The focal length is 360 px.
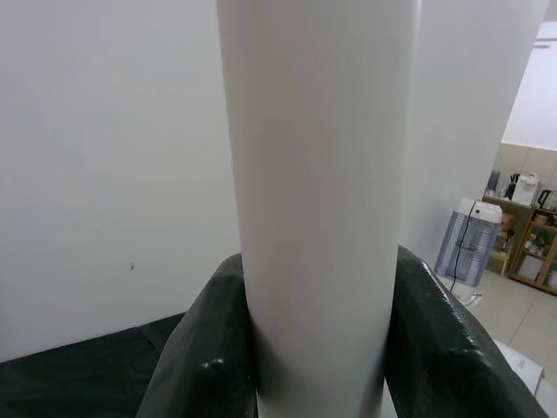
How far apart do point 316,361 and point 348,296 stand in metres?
0.014

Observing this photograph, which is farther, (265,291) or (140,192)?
(140,192)

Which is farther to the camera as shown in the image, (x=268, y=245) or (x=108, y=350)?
(x=108, y=350)

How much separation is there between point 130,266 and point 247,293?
1.674 ft

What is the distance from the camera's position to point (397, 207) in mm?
61

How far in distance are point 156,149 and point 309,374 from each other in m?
0.490

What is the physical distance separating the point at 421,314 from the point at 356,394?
21 millimetres

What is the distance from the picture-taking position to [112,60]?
1.428 ft

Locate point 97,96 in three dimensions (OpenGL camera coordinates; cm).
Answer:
(-22.5, 14.0, -43.6)

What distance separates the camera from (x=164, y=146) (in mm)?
513

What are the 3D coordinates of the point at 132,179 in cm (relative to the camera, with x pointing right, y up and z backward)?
(-20.6, 4.1, -49.6)

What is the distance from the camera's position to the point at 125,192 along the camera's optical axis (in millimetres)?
494

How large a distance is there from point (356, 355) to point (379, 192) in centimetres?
3.1

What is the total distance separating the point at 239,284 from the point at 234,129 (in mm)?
31

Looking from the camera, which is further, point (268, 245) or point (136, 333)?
point (136, 333)

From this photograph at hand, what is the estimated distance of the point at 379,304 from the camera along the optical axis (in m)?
0.064

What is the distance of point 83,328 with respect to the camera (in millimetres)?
497

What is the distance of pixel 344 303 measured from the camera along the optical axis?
0.061 m

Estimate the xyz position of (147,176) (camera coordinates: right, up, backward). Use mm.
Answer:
(-190, 47, -508)

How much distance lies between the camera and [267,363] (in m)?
0.068

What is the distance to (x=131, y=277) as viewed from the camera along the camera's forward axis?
1.742 ft
